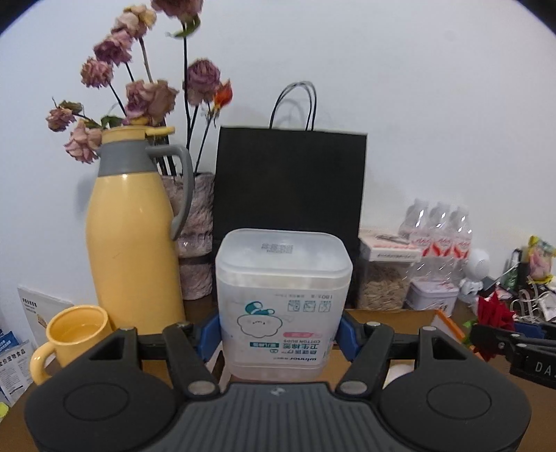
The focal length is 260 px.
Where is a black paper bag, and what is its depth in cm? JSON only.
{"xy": [290, 194], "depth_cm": 41.4}
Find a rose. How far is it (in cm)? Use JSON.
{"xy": [492, 318], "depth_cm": 14.6}
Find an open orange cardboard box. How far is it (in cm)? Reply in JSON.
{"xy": [448, 325], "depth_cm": 30.3}
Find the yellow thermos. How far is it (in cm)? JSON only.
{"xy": [134, 236], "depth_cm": 28.0}
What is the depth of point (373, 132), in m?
0.469
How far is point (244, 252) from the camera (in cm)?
10.4
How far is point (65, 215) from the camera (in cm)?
54.8
